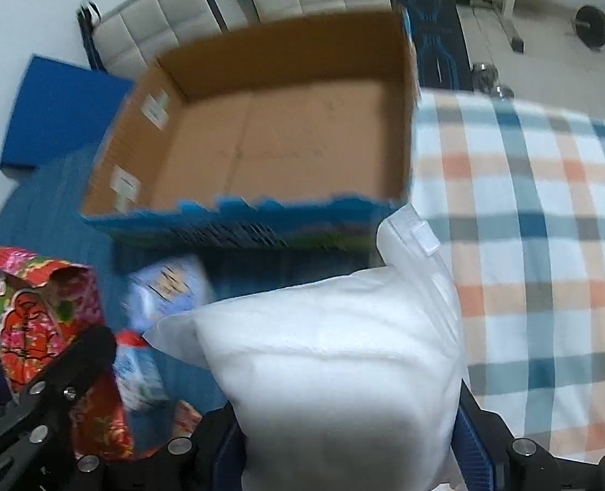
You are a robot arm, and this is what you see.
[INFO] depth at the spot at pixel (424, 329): 3.5 inches
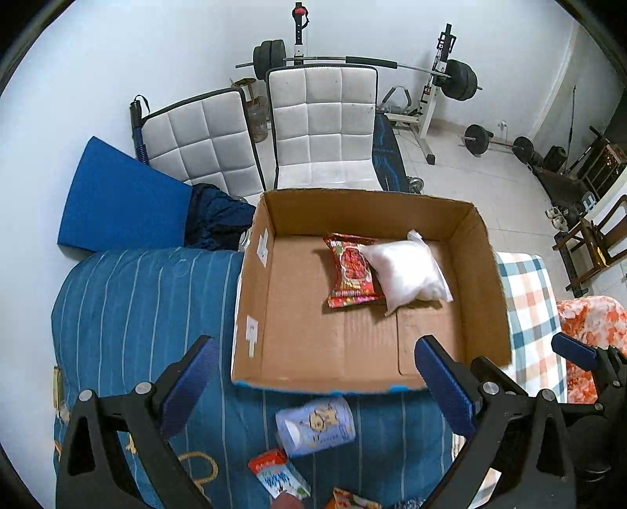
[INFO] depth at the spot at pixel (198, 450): 9.9 inches
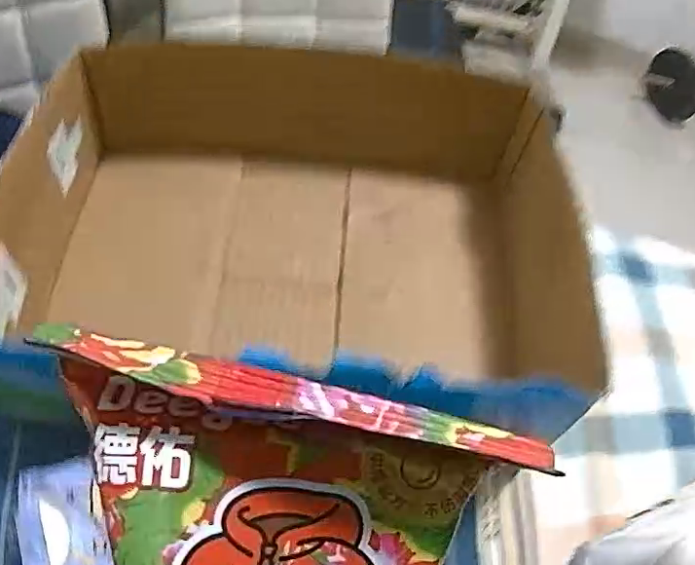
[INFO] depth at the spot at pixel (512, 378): 15.1 inches
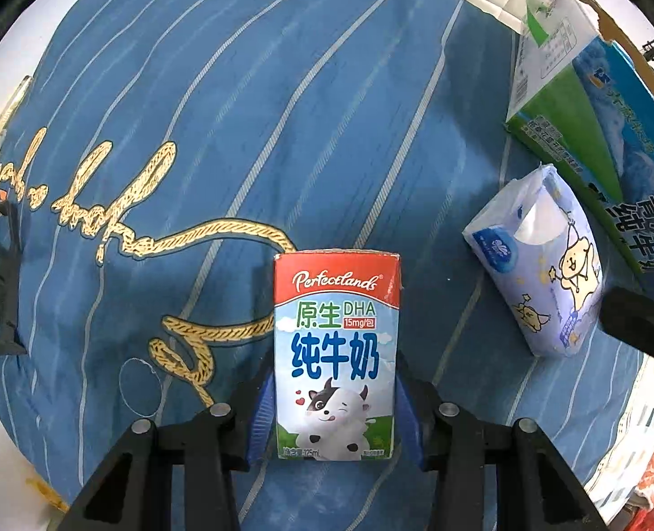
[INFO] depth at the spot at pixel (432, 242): 5.0 inches
